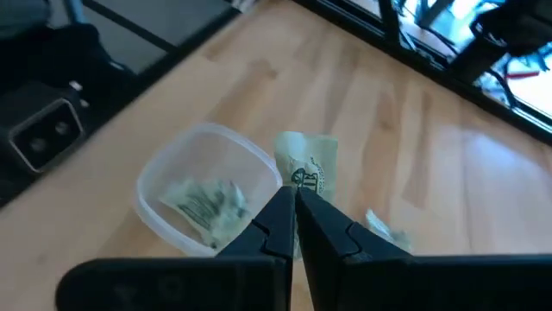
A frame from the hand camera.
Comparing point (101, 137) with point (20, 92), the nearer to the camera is point (20, 92).
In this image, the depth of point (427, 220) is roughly 0.30 metres.
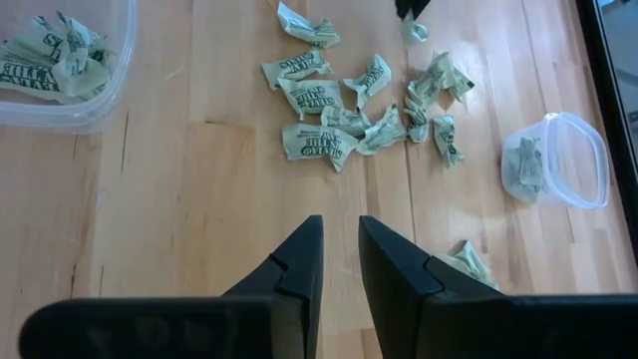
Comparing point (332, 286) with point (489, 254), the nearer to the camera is point (332, 286).
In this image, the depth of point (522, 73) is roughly 0.38 metres.
